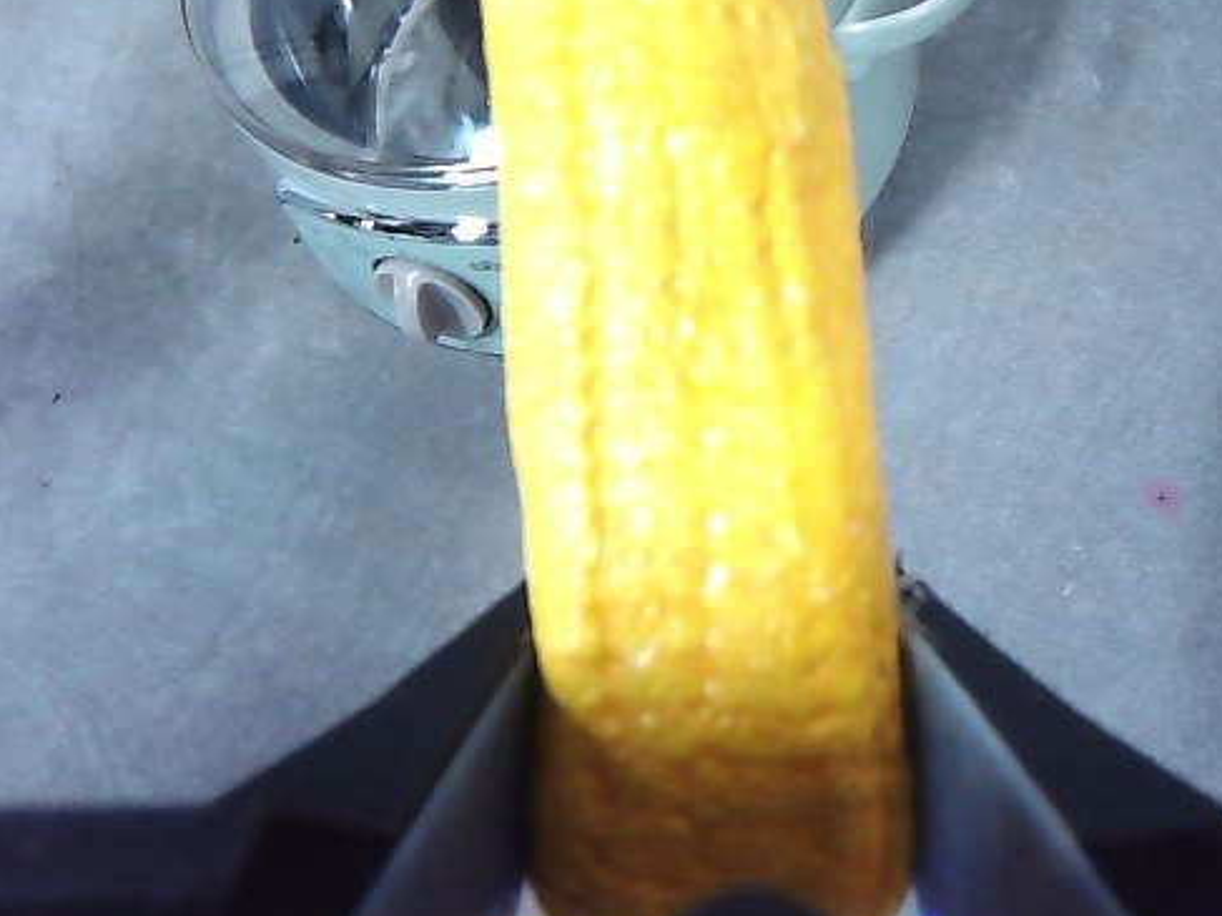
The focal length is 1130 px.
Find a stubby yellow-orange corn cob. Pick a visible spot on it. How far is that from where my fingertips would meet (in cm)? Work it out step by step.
Where the fingertips would meet: pixel (734, 600), depth ≈ 13.4 cm
Stubby yellow-orange corn cob: pixel (683, 292), depth ≈ 10.1 cm
Forward = object depth − fingertip depth = 10.1 − 13.4 = -3.3 cm
Right of the fingertips ≈ -0.4 cm
Down from the fingertips ≈ -3.4 cm
Total distance = √(forward² + right² + down²) = √((-3.3)² + (-0.4)² + (-3.4)²) = 4.8 cm
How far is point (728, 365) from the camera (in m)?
0.100
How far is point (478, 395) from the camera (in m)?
0.447
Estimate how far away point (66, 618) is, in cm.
43.5
